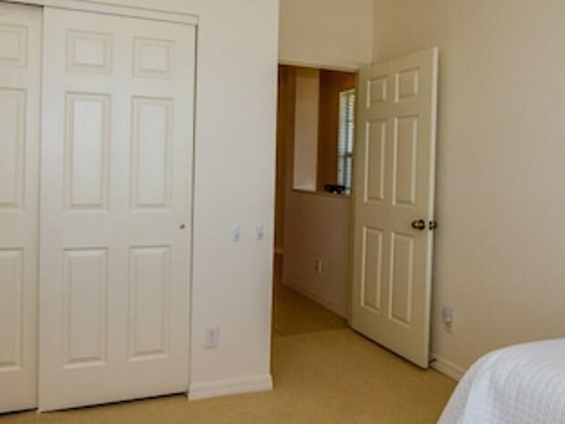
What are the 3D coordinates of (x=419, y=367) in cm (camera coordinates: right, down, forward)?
(86, 97, 336)

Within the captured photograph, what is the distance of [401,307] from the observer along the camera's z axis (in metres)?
3.50

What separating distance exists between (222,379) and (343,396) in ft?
2.22

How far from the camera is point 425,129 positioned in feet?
10.6

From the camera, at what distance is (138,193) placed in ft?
8.80

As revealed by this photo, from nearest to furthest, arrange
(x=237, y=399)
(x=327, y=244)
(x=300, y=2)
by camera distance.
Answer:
(x=237, y=399) → (x=300, y=2) → (x=327, y=244)

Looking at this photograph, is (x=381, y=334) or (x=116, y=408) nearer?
(x=116, y=408)

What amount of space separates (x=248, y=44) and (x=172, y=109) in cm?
55

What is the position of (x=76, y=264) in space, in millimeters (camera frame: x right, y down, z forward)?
(-1042, 258, 2597)

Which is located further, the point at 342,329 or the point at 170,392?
the point at 342,329

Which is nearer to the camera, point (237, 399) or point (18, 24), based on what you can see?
point (18, 24)

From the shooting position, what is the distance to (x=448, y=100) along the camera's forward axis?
10.5 feet

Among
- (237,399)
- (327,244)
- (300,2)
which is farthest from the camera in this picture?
(327,244)

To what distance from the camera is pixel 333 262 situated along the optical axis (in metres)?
4.73

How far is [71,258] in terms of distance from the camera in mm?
2586

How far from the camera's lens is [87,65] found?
2.52 metres

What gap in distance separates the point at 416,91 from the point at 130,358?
7.65 feet

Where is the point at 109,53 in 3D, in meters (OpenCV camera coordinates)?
(-0.89, -0.82, 2.55)

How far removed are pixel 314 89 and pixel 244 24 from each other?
3.15m

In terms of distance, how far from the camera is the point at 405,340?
3.46 m

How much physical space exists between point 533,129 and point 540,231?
53 cm

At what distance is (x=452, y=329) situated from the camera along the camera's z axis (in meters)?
3.24

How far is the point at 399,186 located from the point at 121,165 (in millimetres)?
1826
